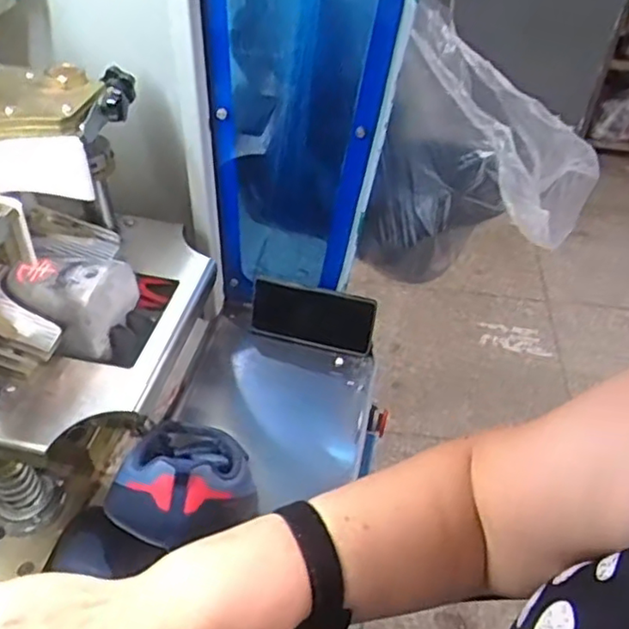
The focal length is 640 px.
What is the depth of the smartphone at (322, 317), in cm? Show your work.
Opposite edges: (252, 304), (373, 328)
True span across the line of sight ≈ 16.1 cm
Span in pixels = sqrt((373 - 252)^2 + (328 - 304)^2) = 123 px
Distance = focal length * true span / span in pixels = 640 * 16.1 / 123 = 83.8 cm
